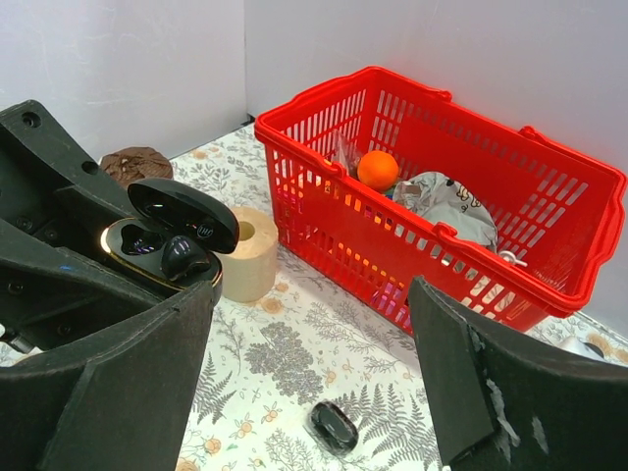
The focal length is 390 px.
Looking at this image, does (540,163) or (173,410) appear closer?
(173,410)

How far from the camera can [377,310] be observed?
60.9 cm

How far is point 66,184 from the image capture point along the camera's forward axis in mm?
181

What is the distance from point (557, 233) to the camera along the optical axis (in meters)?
0.61

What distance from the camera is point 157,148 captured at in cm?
85.9

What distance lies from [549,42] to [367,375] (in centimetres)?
53.3

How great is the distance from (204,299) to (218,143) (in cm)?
81.3

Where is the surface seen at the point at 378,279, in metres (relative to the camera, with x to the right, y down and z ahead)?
(0.092, 0.057, 0.557)

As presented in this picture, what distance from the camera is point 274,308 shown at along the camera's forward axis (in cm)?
60.4

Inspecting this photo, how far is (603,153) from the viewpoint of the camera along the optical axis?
0.56 metres

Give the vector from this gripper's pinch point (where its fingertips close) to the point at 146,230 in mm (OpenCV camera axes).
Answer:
(-71, -23, 16)

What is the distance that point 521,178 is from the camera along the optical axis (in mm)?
625

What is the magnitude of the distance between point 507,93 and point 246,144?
0.55m

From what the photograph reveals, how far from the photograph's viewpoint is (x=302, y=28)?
2.516ft

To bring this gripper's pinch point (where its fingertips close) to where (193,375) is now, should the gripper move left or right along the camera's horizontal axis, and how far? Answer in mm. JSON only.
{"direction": "left", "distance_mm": 38}

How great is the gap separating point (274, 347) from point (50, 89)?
0.56m

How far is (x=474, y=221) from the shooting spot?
58.6cm

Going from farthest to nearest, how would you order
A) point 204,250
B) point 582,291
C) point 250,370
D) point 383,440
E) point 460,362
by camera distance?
point 250,370, point 383,440, point 582,291, point 204,250, point 460,362

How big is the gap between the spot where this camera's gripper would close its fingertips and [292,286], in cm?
49.3

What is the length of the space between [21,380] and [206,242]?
109mm

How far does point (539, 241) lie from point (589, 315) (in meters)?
0.18

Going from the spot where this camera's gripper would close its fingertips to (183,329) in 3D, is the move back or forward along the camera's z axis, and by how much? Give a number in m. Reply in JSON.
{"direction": "back", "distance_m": 0.035}

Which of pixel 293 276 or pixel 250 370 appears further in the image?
pixel 293 276

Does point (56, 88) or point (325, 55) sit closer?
point (56, 88)

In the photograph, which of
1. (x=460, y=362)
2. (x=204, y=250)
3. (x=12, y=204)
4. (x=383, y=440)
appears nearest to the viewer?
(x=460, y=362)

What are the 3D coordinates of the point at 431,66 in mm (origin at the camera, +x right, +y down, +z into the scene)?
(199, -295, 651)

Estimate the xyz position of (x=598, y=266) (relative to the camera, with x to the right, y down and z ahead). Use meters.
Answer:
(0.299, 0.028, 0.401)
